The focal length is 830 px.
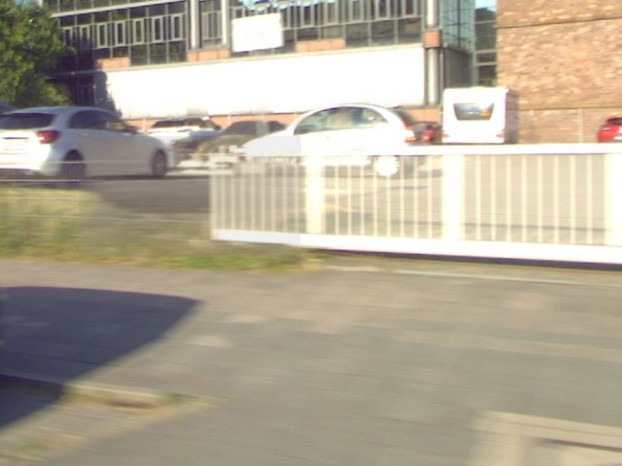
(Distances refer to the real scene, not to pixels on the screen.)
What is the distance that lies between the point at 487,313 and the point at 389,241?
6.56 ft

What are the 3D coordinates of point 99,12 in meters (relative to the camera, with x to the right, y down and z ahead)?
(-13.50, -13.67, 51.30)

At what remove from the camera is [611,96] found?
42017 millimetres

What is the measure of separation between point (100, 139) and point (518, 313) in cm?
965

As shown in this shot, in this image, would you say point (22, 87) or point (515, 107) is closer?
point (515, 107)

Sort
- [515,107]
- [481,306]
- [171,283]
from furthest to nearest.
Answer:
[515,107]
[171,283]
[481,306]

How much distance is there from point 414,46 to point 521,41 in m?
5.01

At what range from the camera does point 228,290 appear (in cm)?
744

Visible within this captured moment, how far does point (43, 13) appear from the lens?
4786 cm

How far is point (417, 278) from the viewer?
800 centimetres

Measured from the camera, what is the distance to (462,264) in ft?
28.1

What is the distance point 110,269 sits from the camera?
28.0ft

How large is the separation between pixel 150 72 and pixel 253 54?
4162 centimetres

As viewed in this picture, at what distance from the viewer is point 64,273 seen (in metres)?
8.49

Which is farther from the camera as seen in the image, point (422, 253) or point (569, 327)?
point (422, 253)

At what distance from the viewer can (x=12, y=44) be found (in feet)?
142

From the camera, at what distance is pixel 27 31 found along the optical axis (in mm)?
46214

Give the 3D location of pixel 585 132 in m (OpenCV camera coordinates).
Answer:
(12.58, -4.64, 42.57)

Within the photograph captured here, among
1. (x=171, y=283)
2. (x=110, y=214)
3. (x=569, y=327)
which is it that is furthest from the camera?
(x=110, y=214)

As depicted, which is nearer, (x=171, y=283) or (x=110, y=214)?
(x=171, y=283)

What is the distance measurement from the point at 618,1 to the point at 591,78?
3.56m

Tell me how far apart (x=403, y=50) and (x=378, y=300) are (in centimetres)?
3903

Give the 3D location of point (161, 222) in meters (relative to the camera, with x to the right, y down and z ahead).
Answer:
(-1.91, -0.12, 10.55)
